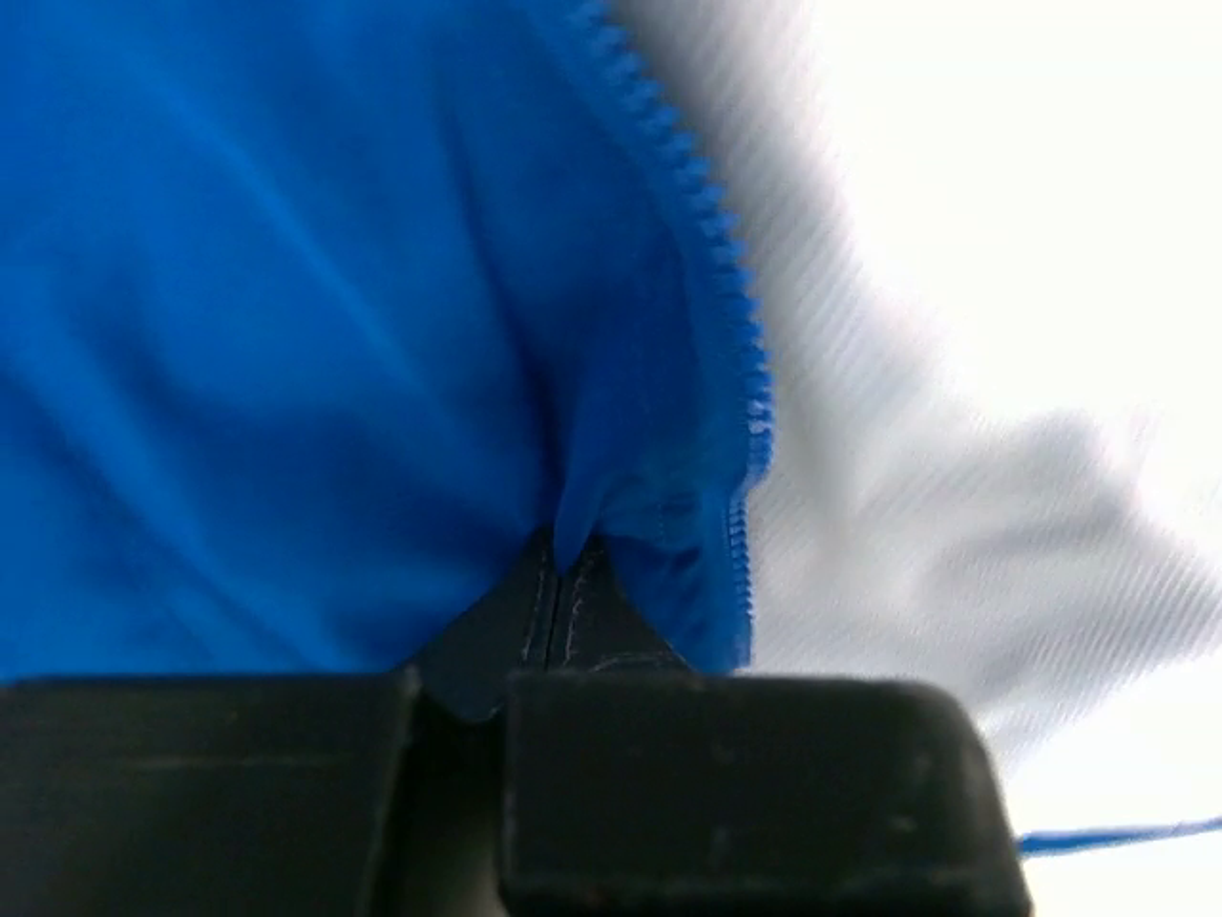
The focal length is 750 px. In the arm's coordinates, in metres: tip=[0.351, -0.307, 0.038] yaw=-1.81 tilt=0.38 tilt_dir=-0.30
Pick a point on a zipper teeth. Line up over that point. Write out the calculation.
Zipper teeth: pixel (608, 42)
Spot straight below the gripper: (569, 541)
Error right in the image ≈ 0.007 m
Error up in the image ≈ 0.088 m
Image right, in the arm's axes = (cos(yaw), sin(yaw)) = (cos(-1.81), sin(-1.81)) = (-0.237, -0.972)
Image up, in the arm's axes = (-sin(yaw), cos(yaw)) = (0.972, -0.237)
Move = error right × image right + error up × image up = 0.007 × (-0.237, -0.972) + 0.088 × (0.972, -0.237) = (0.084, -0.028) m
Goal = tip + move = (0.351, -0.307) + (0.084, -0.028) = (0.435, -0.335) m
Distance to move = √(0.084² + (-0.028)²) = 0.089 m
Lined up before the move (within 0.02 m)? 0.089 ≥ 0.02, so no
